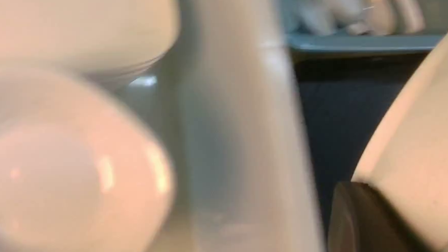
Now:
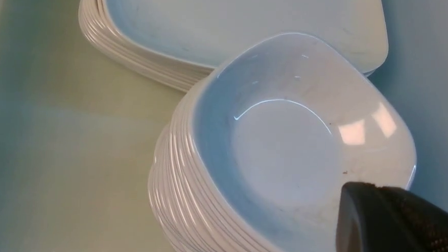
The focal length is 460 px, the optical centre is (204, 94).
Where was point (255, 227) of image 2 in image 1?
out of view
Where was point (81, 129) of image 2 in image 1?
out of view
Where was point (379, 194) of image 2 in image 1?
on the gripper
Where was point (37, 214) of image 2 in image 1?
out of view
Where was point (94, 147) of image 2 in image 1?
out of view
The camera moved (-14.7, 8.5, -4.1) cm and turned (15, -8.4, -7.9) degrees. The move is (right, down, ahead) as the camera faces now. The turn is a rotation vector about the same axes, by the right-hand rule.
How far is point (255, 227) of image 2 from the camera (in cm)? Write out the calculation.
Same point in image 1: out of view, so can't triangulate
Depth by eye: about 23.8 cm
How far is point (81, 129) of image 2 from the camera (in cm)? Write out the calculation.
Same point in image 1: out of view, so can't triangulate
Depth by eye: about 38.9 cm
